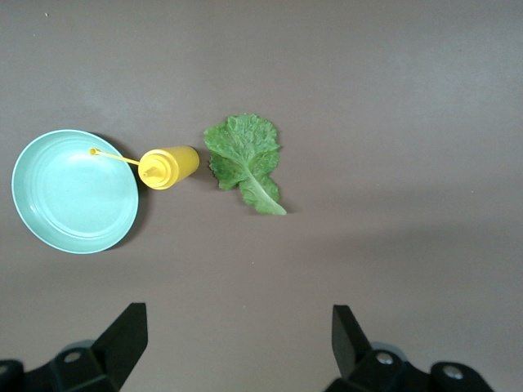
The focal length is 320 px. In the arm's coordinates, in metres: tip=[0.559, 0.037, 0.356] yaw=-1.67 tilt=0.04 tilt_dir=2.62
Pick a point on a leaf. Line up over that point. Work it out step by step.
Leaf: pixel (242, 144)
Where the gripper would land: (258, 202)
Offset right in the picture ≈ -0.024 m
Offset up in the picture ≈ 0.088 m
Picture right, in the arm's axes = (cos(yaw), sin(yaw)) = (cos(-1.67), sin(-1.67)) = (-0.099, -0.995)
Picture up, in the arm's axes = (-sin(yaw), cos(yaw)) = (0.995, -0.099)
Move = offset right × picture right + offset up × picture up = -0.024 × (-0.099, -0.995) + 0.088 × (0.995, -0.099) = (0.090, 0.015) m
New position = tip + move = (0.559, 0.037) + (0.090, 0.015) = (0.649, 0.052) m
Distance to move = √(0.090² + 0.015²) = 0.091 m
Lined up before the move (within 0.02 m)? 0.091 ≥ 0.02, so no
